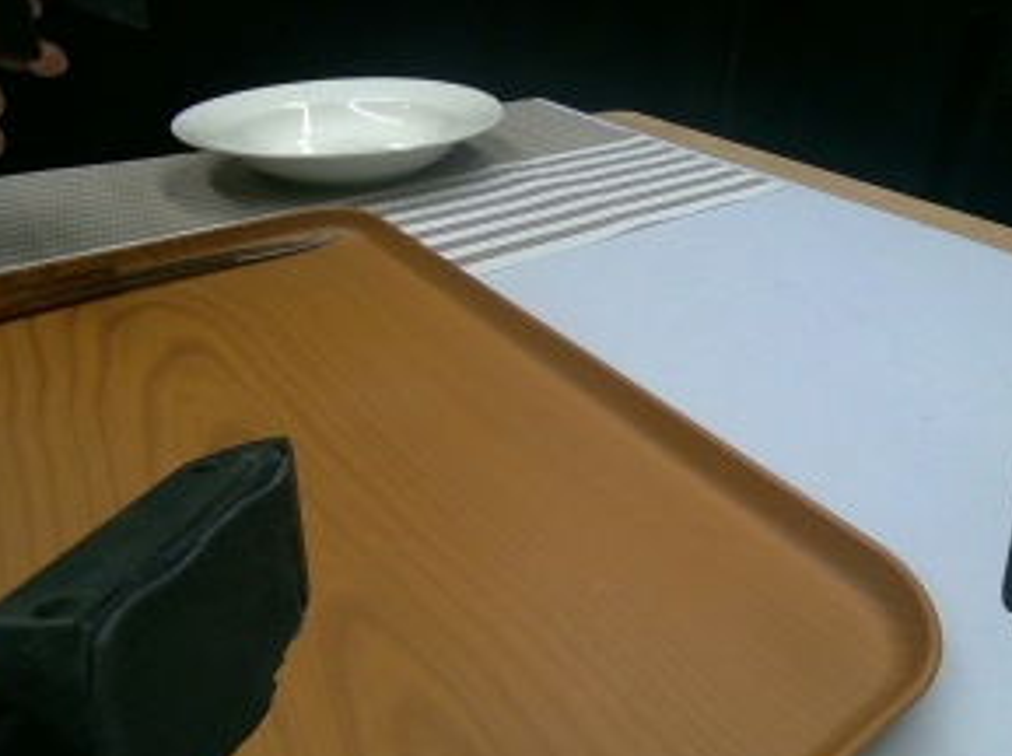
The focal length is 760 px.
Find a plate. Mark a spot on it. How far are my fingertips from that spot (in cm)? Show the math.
Where the fingertips would meet: at (650, 460), depth ≈ 11.2 cm
Plate: at (341, 120), depth ≈ 56.0 cm
Ahead = object depth − fingertip depth = 56.0 − 11.2 = 44.8 cm
Right of the fingertips ≈ -19.3 cm
Down from the fingertips ≈ -22.5 cm
Straight-line distance = √(ahead² + right² + down²) = √(44.8² + (-19.3)² + (-22.5)²) = 53.7 cm
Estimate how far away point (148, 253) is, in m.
0.374
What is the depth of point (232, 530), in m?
0.071
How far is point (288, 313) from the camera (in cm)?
33.8
